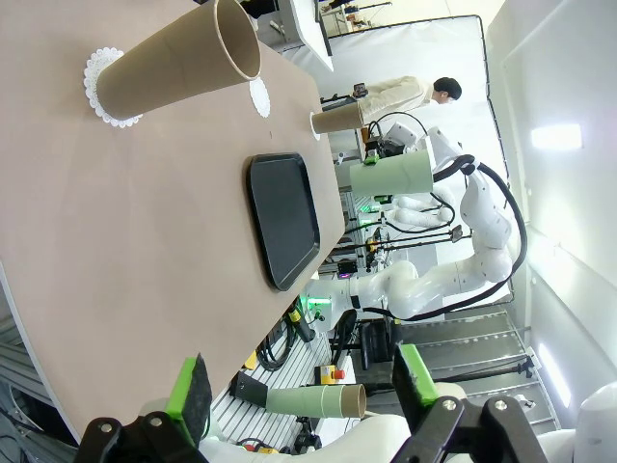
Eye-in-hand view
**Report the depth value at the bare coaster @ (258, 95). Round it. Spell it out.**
Two feet

